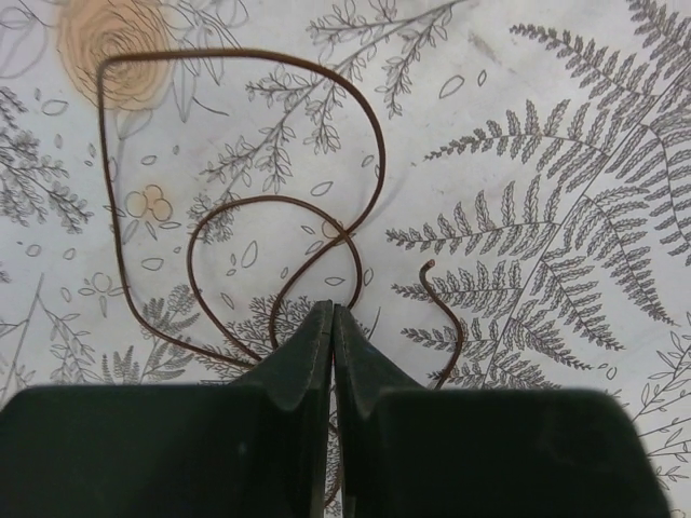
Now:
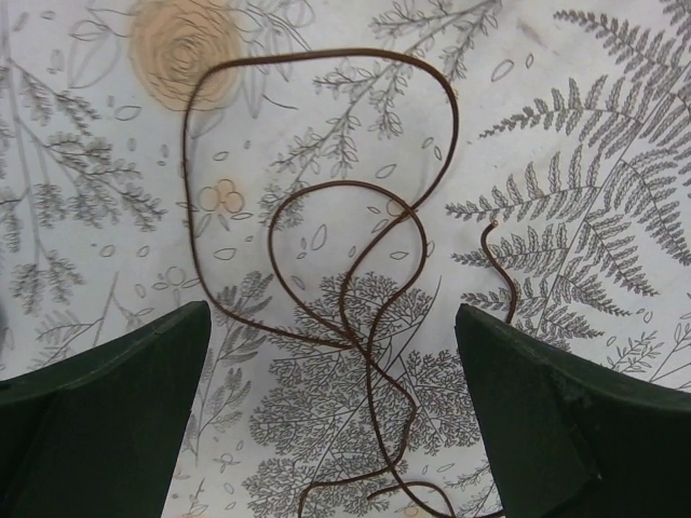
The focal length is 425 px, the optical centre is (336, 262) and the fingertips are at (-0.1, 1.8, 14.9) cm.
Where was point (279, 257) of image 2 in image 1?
[207, 272]
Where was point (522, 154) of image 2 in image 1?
[471, 181]
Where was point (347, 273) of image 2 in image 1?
[278, 295]
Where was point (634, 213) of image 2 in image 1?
[598, 256]
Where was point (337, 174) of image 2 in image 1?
[269, 188]
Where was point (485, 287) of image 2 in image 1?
[428, 324]
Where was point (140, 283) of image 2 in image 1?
[66, 286]
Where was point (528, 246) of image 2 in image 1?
[477, 283]
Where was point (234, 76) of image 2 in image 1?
[164, 75]
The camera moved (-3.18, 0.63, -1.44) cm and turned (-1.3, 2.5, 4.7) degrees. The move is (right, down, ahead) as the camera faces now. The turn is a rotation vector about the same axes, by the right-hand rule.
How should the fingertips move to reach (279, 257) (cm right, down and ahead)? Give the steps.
Match in image 1: (207, 272)
Lens distortion: small
Without the rotation = (207, 272) rotated by (1.3, -2.5, -4.7) degrees = (187, 274)
Parallax in x = 187 − 279 = -92 px
Pixels from centre = 187 − 336 = -149 px
Depth = (focal length × move right − pixels from centre × move ahead) ÷ parallax = (425 × (-3.18) − (-149) × (-1.44)) ÷ (-92) = (-1351.5 − 214.56) ÷ (-92) = -1566.06 ÷ (-92) = 17.0 cm
Right of the camera = (x − centre x) × depth ÷ focal length = (279 − 336) × 17.0 ÷ 425 = -2.3 cm
Down from the camera = (y − centre y) × depth ÷ focal length = (257 − 262) × 17.0 ÷ 425 = -0.2 cm
From the fingertips = (right, down, depth) − fingertips = (-2.3, -0.2, 17.0) − (-0.1, 1.8, 14.9) = (-2.2, -2.0, 2.1) cm
Is that point where the fingertips would close? no
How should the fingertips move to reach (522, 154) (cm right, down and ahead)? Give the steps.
Match in image 1: (471, 181)
Lens distortion: small
Without the rotation = (471, 181) rotated by (1.3, -2.5, -4.7) degrees = (444, 162)
Parallax in x = 444 − 522 = -78 px
Pixels from centre = 444 − 336 = 108 px
Depth = (focal length × move right − pixels from centre × move ahead) ÷ parallax = (425 × (-3.18) − 108 × (-1.44)) ÷ (-78) = (-1351.5 − (-155.52)) ÷ (-78) = -1195.98 ÷ (-78) = 15.3 cm
Right of the camera = (x − centre x) × depth ÷ focal length = (522 − 336) × 15.3 ÷ 425 = 6.7 cm
Down from the camera = (y − centre y) × depth ÷ focal length = (154 − 262) × 15.3 ÷ 425 = -3.9 cm
From the fingertips = (right, down, depth) − fingertips = (6.7, -3.9, 15.3) − (-0.1, 1.8, 14.9) = (6.8, -5.7, 0.4) cm
Is that point where the fingertips would close? no
